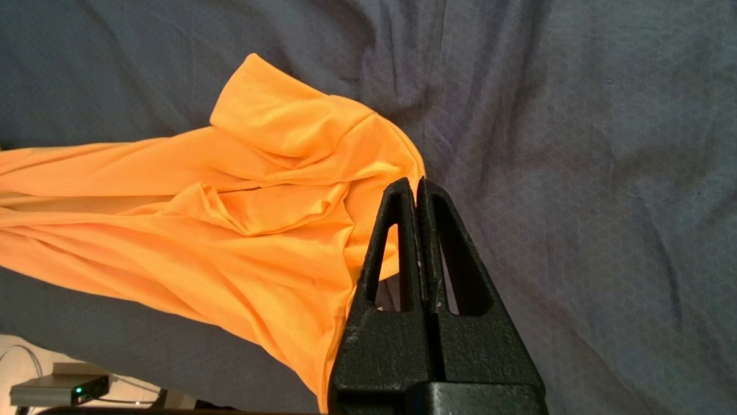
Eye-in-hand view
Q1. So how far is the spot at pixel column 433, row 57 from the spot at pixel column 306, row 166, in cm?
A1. 12.8 cm.

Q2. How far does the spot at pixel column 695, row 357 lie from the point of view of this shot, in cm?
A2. 23.6 cm.

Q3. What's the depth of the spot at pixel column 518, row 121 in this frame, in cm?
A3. 27.9 cm.

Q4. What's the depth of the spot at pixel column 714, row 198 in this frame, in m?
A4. 0.239 m.

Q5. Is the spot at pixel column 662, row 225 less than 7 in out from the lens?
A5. No.

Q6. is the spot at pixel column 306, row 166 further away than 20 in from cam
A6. No.

